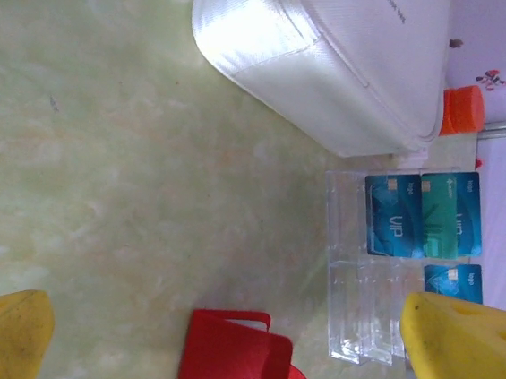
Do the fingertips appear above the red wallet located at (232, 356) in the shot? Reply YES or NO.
YES
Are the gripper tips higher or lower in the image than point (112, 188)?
lower
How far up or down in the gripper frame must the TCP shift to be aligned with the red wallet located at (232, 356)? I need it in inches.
down 5.9
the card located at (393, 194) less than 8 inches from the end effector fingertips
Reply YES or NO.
NO
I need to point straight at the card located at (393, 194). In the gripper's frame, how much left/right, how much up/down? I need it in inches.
right 6.9 and down 4.8
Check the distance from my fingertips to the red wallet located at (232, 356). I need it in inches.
6.7
